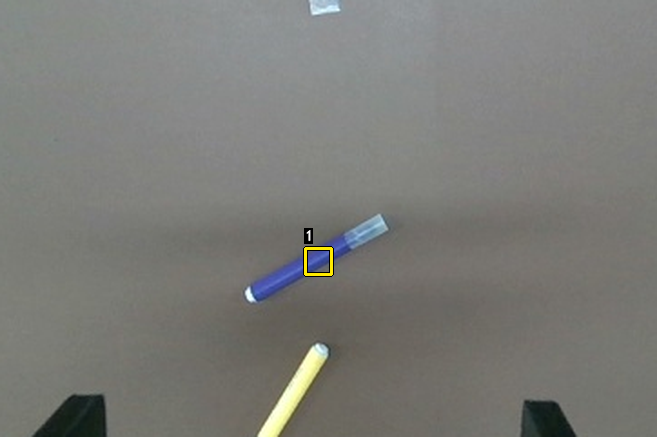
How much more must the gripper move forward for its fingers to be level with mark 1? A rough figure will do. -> approximately 42 cm
